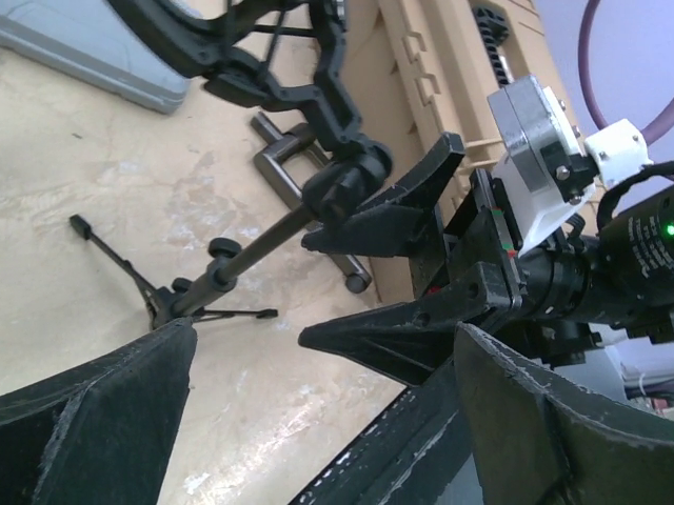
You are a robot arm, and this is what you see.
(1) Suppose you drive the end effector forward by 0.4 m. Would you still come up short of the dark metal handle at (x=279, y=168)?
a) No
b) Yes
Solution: a
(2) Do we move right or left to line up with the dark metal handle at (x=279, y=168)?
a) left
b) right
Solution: a
